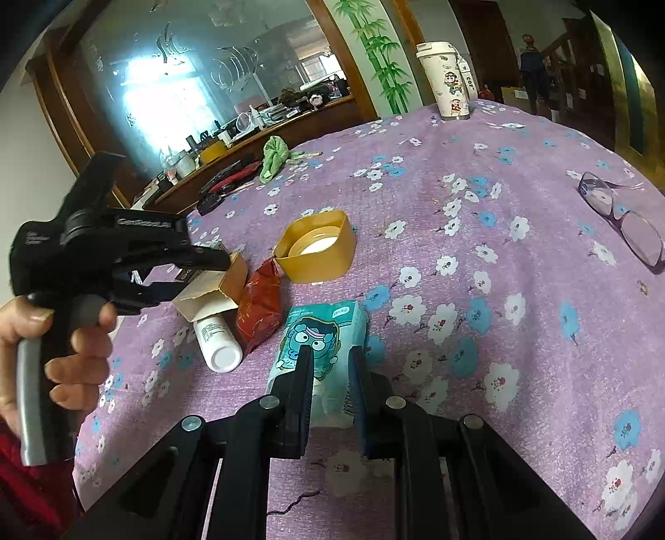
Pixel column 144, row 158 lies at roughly 989 mm from the camera.
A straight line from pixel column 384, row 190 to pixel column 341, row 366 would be 240 mm long.
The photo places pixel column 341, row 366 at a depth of 123 mm.
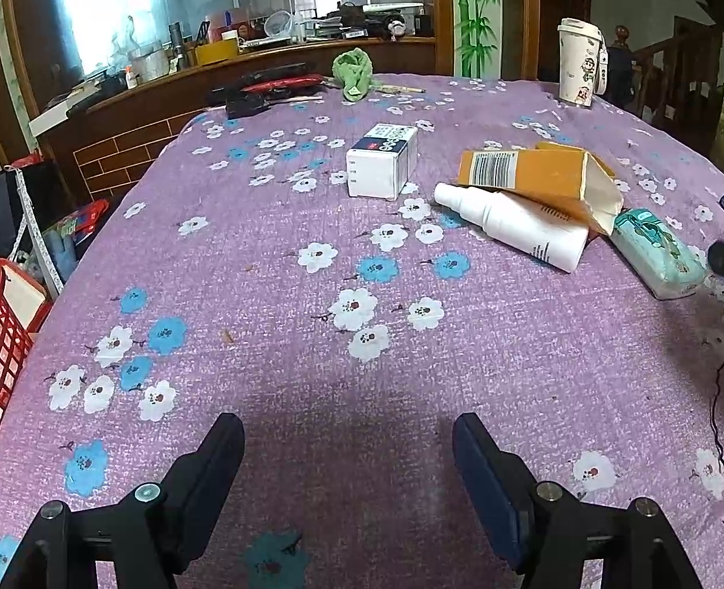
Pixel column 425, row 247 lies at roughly 208 mm from the camera.
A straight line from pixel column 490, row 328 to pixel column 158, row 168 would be 391 mm long.
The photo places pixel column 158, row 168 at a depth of 357 mm.
